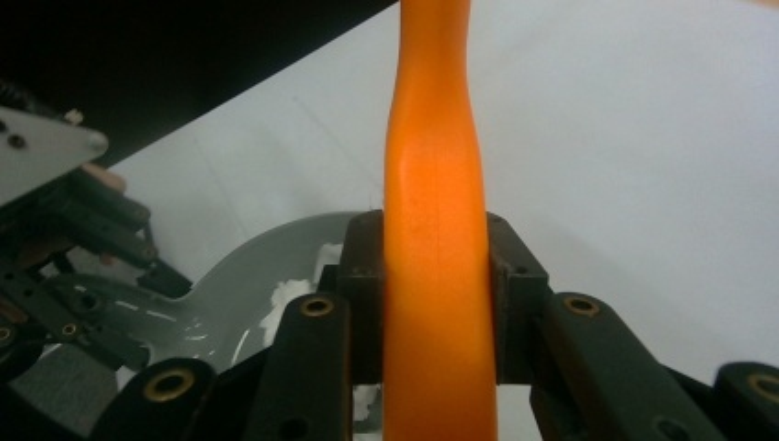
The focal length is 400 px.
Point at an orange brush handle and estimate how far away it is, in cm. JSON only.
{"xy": [440, 348], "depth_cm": 7.9}
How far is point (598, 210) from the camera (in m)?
0.22
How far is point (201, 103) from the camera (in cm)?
39.0
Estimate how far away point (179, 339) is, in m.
0.22
